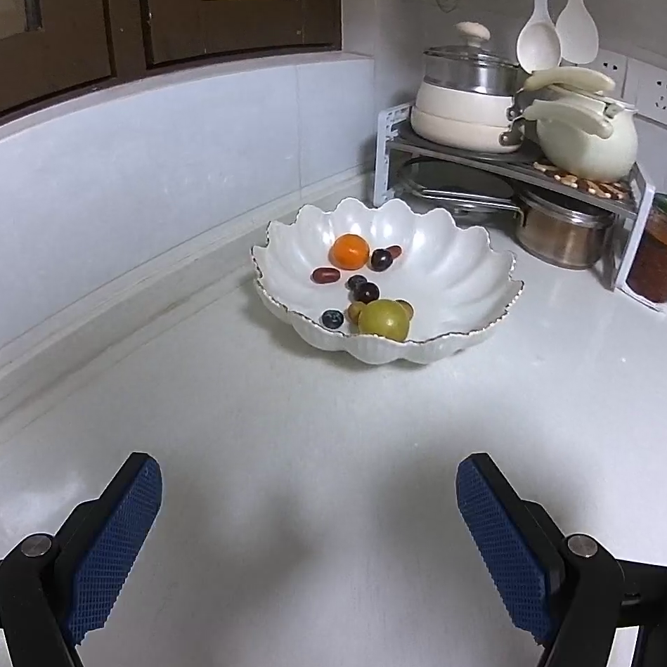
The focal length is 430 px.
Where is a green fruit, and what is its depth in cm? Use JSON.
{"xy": [385, 319], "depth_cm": 38.6}
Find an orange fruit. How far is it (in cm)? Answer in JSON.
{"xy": [350, 249], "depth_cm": 50.3}
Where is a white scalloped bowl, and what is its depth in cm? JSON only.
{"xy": [460, 287], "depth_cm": 47.9}
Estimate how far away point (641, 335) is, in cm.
43.1
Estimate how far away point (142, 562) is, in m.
0.261
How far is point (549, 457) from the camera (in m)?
0.317
